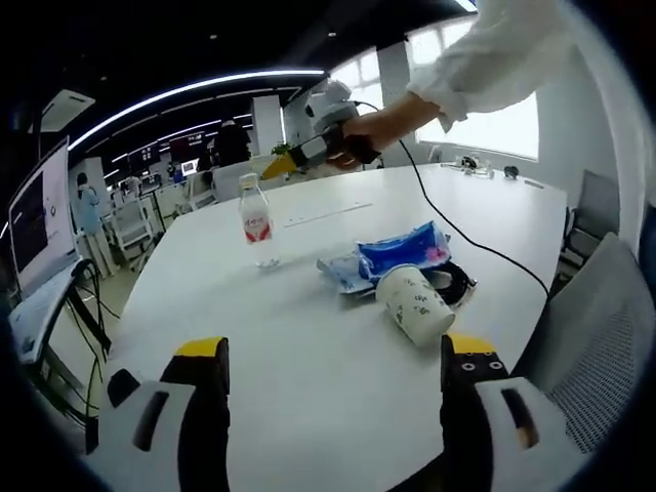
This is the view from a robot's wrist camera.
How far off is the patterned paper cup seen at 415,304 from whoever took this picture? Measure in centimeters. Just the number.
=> 20.2
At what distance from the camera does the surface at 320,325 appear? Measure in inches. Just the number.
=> 10.3
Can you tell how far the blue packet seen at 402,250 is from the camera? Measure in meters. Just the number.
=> 0.316
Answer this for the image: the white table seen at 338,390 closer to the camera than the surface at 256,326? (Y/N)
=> Y
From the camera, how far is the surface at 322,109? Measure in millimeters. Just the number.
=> 284
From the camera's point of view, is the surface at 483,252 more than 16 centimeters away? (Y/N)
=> Y
